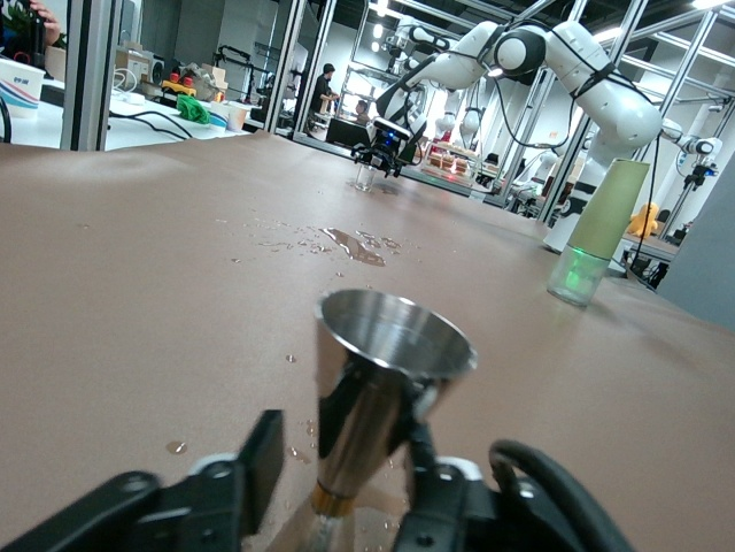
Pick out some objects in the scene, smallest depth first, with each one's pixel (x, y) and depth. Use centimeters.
green bottle: [580, 268], 71.0 cm
green cloth: [188, 107], 148.9 cm
white paper cup: [218, 113], 151.7 cm
white paper cup: [236, 120], 160.0 cm

